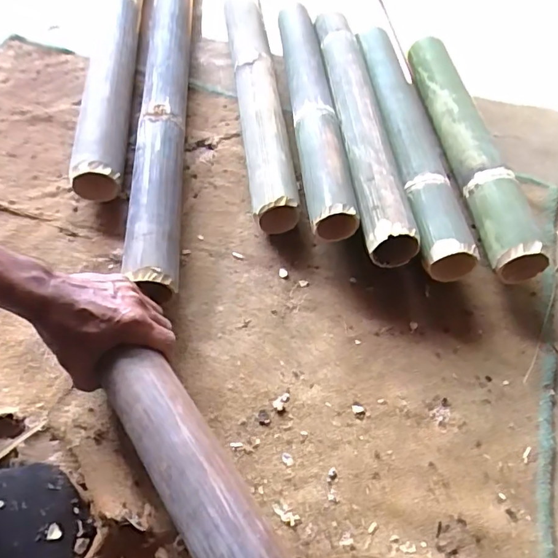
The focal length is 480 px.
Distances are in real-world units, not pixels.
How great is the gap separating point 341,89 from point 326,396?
0.46 m

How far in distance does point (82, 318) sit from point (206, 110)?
0.44m

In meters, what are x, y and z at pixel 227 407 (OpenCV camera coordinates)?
(-0.056, 0.139, 0.528)

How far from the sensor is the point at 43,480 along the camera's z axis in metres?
0.47

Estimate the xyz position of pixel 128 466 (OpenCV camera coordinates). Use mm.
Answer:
(-147, 183, 480)

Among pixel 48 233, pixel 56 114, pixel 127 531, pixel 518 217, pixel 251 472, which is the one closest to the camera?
pixel 127 531

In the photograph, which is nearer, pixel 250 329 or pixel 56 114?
pixel 250 329

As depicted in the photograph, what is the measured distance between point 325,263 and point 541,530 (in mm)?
367

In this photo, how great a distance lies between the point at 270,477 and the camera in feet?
1.62

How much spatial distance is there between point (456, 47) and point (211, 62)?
0.67 m

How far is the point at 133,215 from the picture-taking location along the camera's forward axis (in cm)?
57.7

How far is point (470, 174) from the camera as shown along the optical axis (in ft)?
2.08

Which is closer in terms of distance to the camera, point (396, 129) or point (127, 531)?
point (127, 531)

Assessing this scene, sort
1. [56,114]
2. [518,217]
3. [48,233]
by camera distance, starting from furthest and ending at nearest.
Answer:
[56,114], [48,233], [518,217]

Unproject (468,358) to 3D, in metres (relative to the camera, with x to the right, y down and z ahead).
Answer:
(0.227, 0.095, 0.572)

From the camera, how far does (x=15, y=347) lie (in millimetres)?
553

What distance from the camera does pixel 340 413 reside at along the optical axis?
53.0cm

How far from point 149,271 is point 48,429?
19.1cm

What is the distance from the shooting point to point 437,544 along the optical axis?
1.525 feet

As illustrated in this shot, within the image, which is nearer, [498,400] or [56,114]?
[498,400]

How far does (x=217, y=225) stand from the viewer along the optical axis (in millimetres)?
655

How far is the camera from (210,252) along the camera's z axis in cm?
63.5

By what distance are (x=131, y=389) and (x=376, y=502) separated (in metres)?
0.26
